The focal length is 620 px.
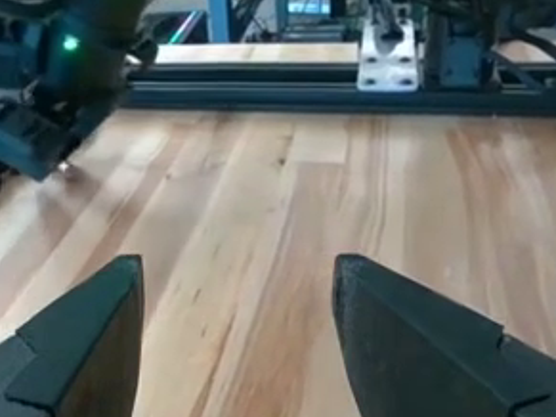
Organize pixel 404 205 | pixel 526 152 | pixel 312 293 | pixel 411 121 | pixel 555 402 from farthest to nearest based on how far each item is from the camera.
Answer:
pixel 411 121, pixel 526 152, pixel 404 205, pixel 312 293, pixel 555 402

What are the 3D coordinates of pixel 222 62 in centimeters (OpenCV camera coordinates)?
(-5.8, -15.1, 63.2)

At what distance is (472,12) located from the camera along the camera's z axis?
1.634 feet

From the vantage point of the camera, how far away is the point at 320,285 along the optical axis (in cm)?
36.5

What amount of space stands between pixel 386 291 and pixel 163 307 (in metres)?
0.28

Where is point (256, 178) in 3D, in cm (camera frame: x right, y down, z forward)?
(-1.7, -2.3, 46.8)

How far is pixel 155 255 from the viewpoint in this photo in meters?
0.39

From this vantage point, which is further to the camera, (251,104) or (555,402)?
(251,104)

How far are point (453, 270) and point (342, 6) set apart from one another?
2.54 meters

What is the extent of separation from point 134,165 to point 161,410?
0.25 meters

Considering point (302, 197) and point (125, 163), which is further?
point (125, 163)

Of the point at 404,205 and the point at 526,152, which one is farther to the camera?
the point at 526,152

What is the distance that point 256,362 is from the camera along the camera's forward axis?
1.040ft

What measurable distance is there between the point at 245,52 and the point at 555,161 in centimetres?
35.7

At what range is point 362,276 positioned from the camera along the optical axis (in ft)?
0.33

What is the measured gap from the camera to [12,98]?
394 mm

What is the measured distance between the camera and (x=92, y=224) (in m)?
0.42

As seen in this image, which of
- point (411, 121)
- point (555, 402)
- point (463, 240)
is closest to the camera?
point (555, 402)

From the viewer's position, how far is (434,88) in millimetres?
538

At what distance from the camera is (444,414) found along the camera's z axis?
2.97 inches

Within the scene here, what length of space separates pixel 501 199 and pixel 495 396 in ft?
1.27

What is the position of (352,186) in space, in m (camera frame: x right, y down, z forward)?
(0.051, -0.016, 0.452)

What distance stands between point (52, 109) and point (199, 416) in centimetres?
23.0
